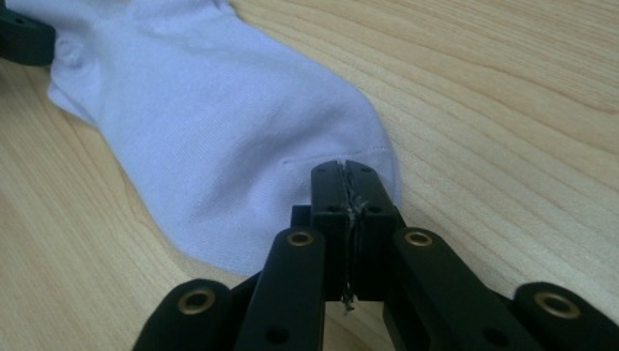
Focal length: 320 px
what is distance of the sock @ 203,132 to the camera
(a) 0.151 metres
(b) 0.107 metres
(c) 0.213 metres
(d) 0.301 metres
(b) 0.107 metres
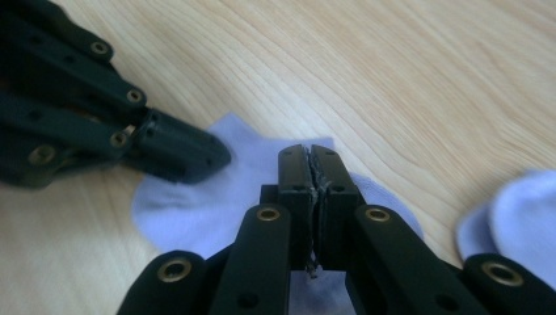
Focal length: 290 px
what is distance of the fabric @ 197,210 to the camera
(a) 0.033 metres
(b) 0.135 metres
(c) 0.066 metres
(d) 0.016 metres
(b) 0.135 metres
